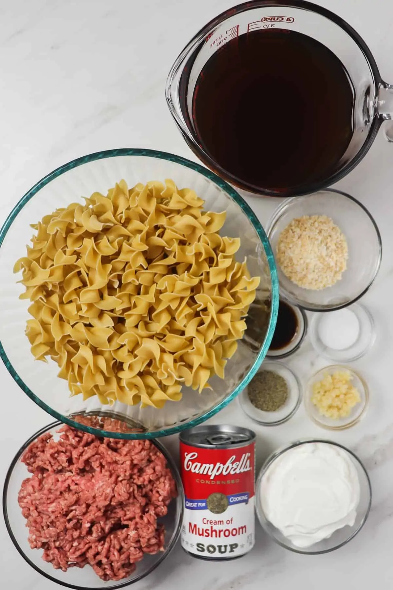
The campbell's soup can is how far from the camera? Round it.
0.61 m
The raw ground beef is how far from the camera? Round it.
0.61 m
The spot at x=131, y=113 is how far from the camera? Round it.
0.65 m
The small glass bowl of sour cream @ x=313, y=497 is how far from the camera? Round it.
0.64 m
